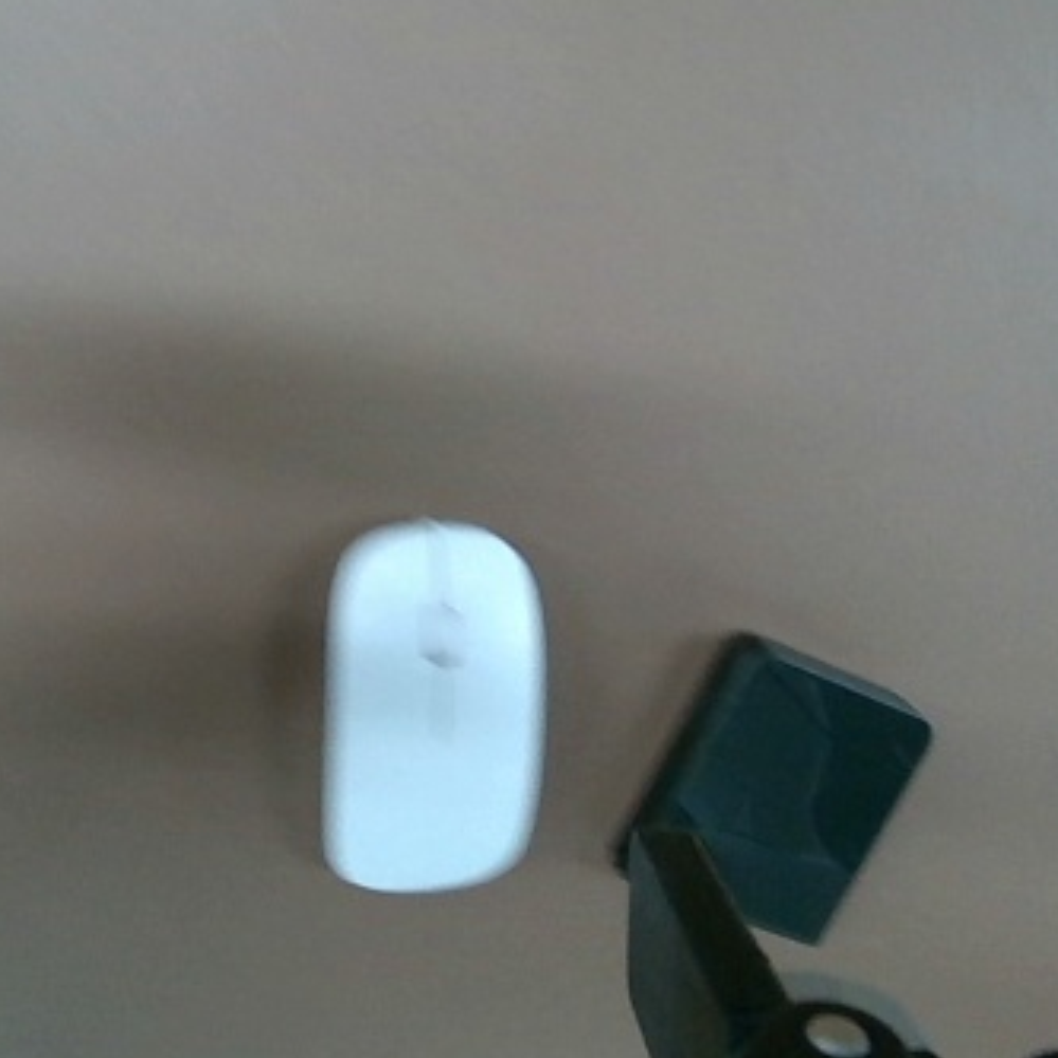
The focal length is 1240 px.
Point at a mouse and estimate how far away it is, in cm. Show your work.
Position in the image: (430, 706)
Endpoints: (324, 705), (543, 709)
Size in pixels = √((543 - 324)² + (709 - 705)²) = 219 px
Real size ≈ 6.3 cm
Depth = focal length × real size / size in pixels = 1240 × 6.3 / 219 = 35.7 cm
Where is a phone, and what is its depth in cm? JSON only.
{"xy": [773, 783], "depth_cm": 37.9}
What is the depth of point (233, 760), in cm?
36.4
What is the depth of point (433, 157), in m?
0.34
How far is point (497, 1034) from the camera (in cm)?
39.9
